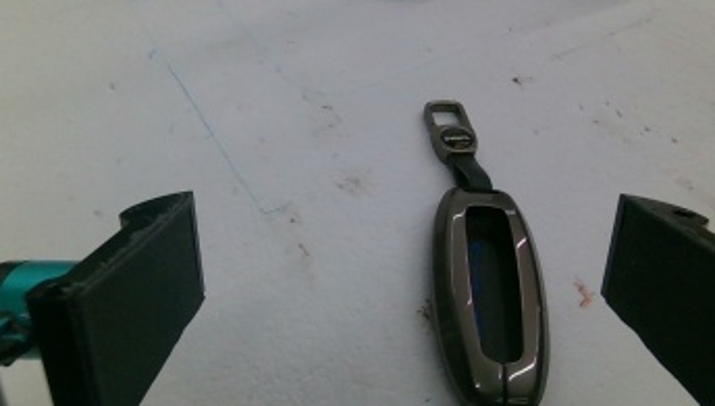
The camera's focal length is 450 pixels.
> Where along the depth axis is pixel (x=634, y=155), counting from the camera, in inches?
9.2 in
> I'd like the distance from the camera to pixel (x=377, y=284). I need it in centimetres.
18.0 cm
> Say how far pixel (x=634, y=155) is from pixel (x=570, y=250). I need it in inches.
3.2 in
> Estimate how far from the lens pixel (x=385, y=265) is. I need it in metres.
0.186 m
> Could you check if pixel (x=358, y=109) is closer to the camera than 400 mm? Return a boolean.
True
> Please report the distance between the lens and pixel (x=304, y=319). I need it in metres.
0.170 m
